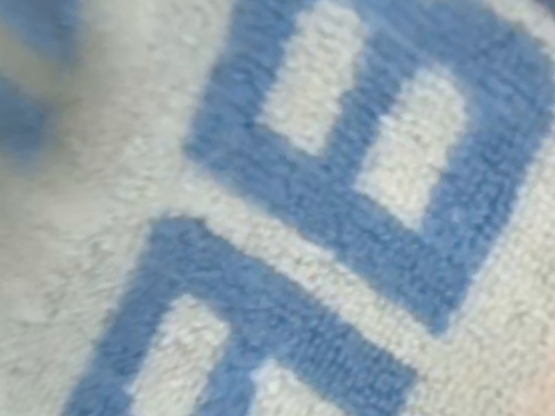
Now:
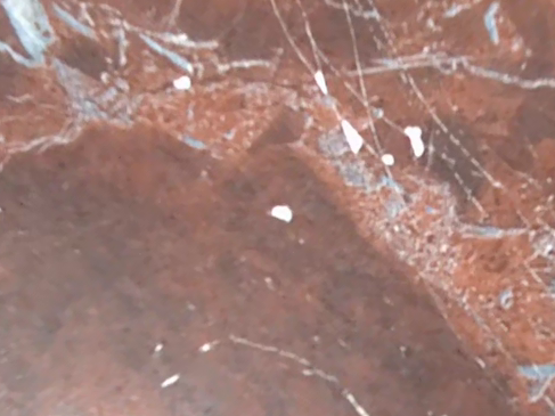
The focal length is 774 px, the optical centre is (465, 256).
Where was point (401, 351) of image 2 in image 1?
hidden
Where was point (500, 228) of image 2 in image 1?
hidden
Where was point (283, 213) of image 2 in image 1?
hidden
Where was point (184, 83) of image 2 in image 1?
out of view
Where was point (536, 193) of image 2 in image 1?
hidden
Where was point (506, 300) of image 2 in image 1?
hidden
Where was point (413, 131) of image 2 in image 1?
out of view
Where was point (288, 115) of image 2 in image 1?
out of view
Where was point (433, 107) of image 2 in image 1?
out of view
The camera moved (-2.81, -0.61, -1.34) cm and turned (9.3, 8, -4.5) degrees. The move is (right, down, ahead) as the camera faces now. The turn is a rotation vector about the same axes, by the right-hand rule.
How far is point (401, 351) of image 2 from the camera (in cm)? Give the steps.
Match in image 1: hidden, so can't triangulate
Depth ≈ 12.6 cm
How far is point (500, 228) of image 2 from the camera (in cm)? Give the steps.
Match in image 1: hidden, so can't triangulate
Depth ≈ 13.0 cm
